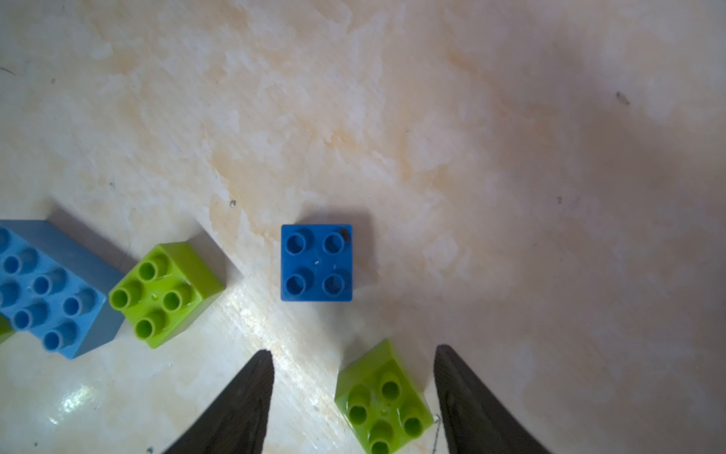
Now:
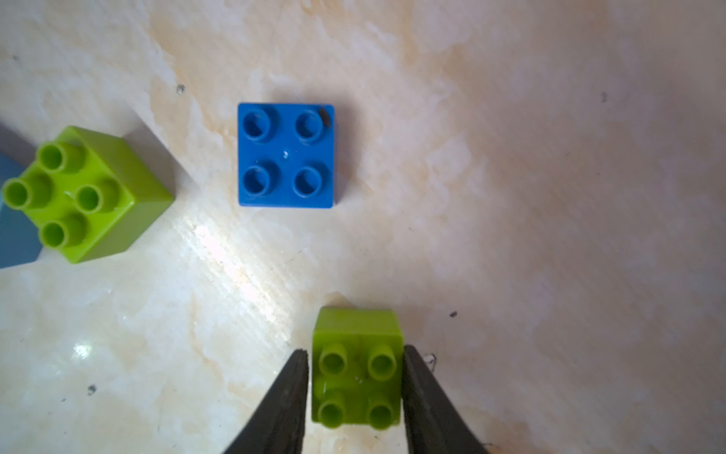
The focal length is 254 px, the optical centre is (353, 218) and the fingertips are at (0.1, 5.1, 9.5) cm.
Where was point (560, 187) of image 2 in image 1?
[532, 270]
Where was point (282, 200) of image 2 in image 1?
[314, 297]
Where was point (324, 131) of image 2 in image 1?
[345, 246]
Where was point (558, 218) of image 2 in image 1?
[532, 296]
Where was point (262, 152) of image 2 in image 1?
[300, 262]
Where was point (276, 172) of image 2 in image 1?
[311, 278]
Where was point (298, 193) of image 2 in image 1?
[327, 293]
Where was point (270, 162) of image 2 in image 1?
[306, 269]
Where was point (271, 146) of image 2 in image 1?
[306, 257]
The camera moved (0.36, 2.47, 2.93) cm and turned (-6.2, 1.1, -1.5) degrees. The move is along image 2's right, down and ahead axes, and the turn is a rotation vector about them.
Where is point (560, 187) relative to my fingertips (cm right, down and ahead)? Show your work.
Match in image 1: (532, 270)
Lens distortion: small, but non-square pixels can throw off triangulation
Depth: about 10.2 cm
Right of the camera = (x - centre x) * depth / focal length = (560 - 353) * 10.2 / 254 = 8.3 cm
Down from the camera = (y - centre y) * depth / focal length = (187 - 218) * 10.2 / 254 = -1.2 cm
Offset = (right, down, depth) - fingertips = (8.3, -1.2, 10.2) - (0.1, 5.1, 9.5) = (8.2, -6.3, 0.7) cm
Is that point where the fingertips would close? no
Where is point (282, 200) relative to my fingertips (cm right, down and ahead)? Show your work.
Match in image 1: (314, 297)
Lens distortion: small, but non-square pixels can throw off triangulation
Depth: about 8.5 cm
Right of the camera = (x - centre x) * depth / focal length = (282 - 353) * 8.5 / 254 = -2.4 cm
Down from the camera = (y - centre y) * depth / focal length = (200 - 218) * 8.5 / 254 = -0.6 cm
Offset = (right, down, depth) - fingertips = (-2.4, -0.6, 8.5) - (0.1, 5.1, 9.5) = (-2.5, -5.7, -1.0) cm
Is that point where the fingertips would close? no
